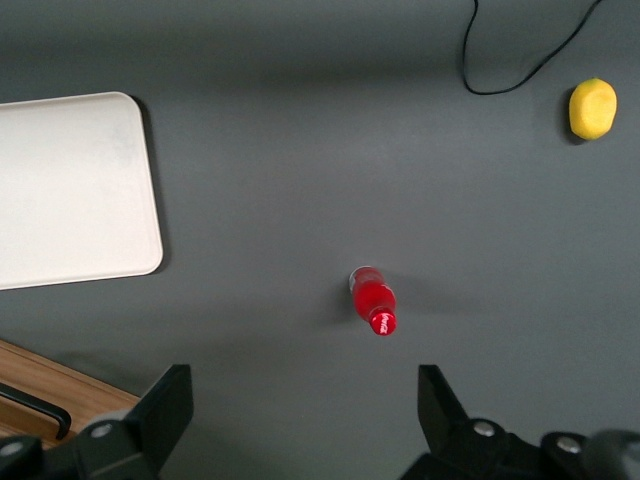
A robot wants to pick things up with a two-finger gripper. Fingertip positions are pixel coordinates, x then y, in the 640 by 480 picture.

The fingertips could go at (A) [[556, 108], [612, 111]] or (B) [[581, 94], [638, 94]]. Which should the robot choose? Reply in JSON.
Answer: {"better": "A", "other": "finger_hits_object"}

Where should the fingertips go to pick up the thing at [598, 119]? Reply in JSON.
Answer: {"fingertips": [[571, 84], [590, 142]]}

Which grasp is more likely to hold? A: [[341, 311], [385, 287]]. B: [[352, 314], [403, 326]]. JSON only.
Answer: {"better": "B", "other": "slips"}

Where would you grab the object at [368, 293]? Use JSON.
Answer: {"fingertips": [[357, 338], [396, 288]]}

